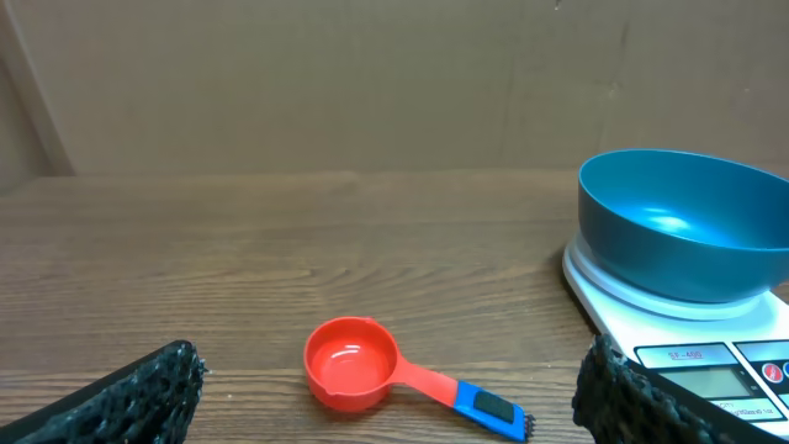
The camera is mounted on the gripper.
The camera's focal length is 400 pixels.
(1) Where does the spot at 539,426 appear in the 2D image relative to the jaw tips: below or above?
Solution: Below.
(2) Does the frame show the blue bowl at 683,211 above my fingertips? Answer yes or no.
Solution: Yes.
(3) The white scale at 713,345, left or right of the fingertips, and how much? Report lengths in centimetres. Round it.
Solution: Right: 22 cm.
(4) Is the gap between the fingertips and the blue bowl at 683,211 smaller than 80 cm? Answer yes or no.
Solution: Yes.
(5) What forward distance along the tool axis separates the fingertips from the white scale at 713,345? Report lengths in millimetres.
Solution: 143 mm.
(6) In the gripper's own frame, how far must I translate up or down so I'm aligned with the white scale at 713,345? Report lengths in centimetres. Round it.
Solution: Down: 13 cm.
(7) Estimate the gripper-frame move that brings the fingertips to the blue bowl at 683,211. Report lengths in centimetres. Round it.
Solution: Right: 27 cm, down: 8 cm and forward: 27 cm.
